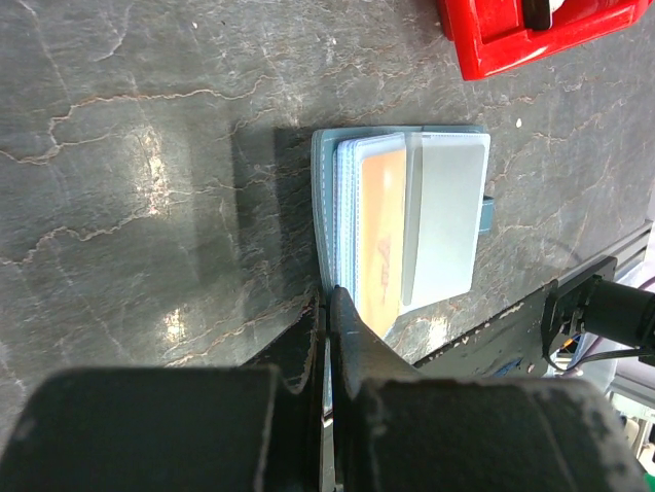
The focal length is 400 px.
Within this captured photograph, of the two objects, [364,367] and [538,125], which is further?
[538,125]

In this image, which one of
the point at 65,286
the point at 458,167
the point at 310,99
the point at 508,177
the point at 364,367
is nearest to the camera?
the point at 364,367

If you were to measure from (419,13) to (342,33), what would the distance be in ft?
0.165

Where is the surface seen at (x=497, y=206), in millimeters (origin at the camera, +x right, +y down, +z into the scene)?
(121, -28, 285)

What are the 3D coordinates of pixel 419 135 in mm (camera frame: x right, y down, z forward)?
(45, -54, 196)

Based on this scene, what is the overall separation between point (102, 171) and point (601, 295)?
482mm

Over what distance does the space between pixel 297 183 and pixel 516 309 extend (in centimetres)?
27.1

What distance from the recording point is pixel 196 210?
0.142 meters

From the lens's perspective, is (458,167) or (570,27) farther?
(458,167)

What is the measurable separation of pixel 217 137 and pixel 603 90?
385 mm

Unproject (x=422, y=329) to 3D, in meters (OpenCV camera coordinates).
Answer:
(0.061, 0.054, 0.258)

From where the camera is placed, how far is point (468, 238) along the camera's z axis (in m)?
0.233

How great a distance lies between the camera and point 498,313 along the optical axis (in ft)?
1.089

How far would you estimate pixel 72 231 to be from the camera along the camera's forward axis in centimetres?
11.9

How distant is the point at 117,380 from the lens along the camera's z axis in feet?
0.111

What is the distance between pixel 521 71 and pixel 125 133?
25.0 cm

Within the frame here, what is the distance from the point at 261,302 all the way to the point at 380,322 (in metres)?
0.057

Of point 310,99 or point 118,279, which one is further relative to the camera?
point 310,99

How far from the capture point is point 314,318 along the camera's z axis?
113 mm

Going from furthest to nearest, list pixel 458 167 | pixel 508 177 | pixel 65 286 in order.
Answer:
pixel 508 177
pixel 458 167
pixel 65 286

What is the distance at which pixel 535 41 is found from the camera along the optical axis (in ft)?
0.556

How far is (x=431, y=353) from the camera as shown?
0.901 ft

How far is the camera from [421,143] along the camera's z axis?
7.73 inches
